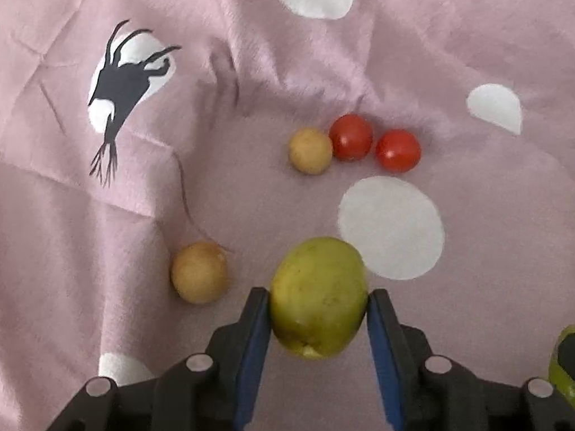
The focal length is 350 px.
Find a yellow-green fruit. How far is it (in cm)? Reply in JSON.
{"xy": [318, 296], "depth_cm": 10.5}
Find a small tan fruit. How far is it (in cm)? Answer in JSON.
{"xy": [310, 150], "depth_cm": 18.8}
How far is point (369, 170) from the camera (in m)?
0.217
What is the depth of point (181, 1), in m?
0.187
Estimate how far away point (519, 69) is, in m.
0.254
